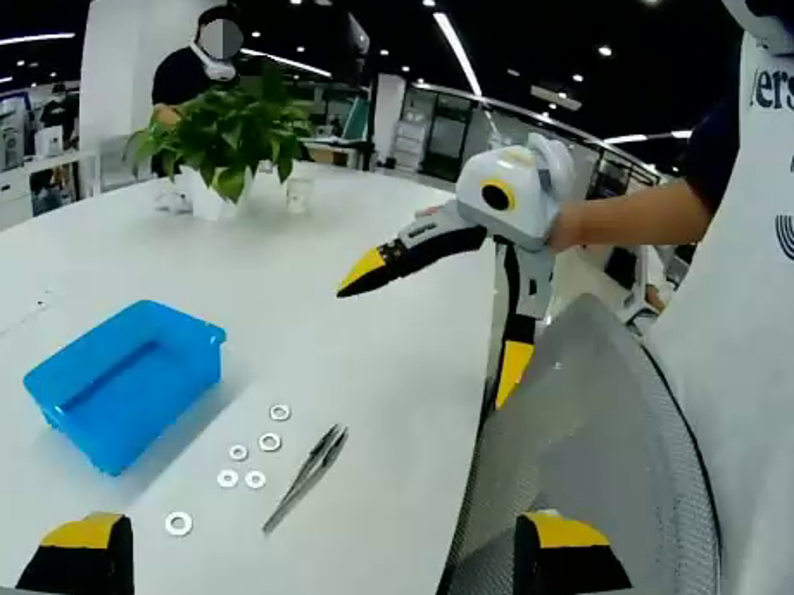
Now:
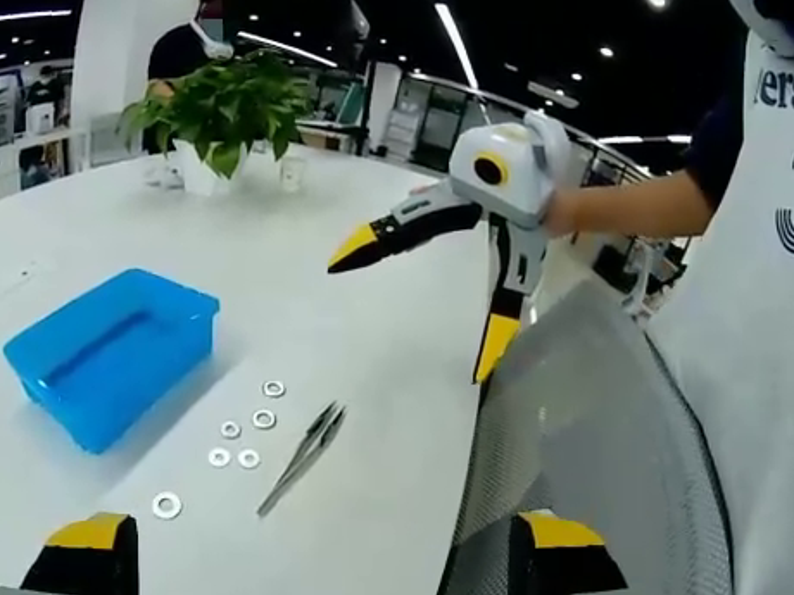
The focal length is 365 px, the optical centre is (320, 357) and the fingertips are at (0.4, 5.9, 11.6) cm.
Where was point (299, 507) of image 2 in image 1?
[303, 524]
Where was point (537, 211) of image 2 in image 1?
[543, 234]
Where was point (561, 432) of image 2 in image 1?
[562, 443]
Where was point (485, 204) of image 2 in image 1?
[491, 227]
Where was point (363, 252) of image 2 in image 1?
[371, 277]
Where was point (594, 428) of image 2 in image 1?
[593, 440]
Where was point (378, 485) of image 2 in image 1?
[379, 503]
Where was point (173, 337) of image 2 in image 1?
[183, 366]
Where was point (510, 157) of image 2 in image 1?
[516, 183]
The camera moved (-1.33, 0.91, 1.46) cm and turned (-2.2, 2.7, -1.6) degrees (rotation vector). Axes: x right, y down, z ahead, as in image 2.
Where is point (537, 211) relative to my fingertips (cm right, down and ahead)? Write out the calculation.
In image 1: (543, 234)
Lens distortion: too large to triangulate
Estimated depth: about 21.1 cm
Right of the camera: about 15.4 cm
Down from the camera: about -10.4 cm
Offset = (right, down, depth) - fingertips = (15.4, -10.4, 21.1) - (0.4, 5.9, 11.6) = (15.0, -16.3, 9.5) cm
If I closed now, would that point be between the fingertips? no
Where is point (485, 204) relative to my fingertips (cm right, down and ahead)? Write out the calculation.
In image 1: (491, 227)
Lens distortion: too large to triangulate
Estimated depth: about 24.2 cm
Right of the camera: about 12.7 cm
Down from the camera: about -11.8 cm
Offset = (right, down, depth) - fingertips = (12.7, -11.8, 24.2) - (0.4, 5.9, 11.6) = (12.3, -17.7, 12.6) cm
If I closed now, would that point be between the fingertips? no
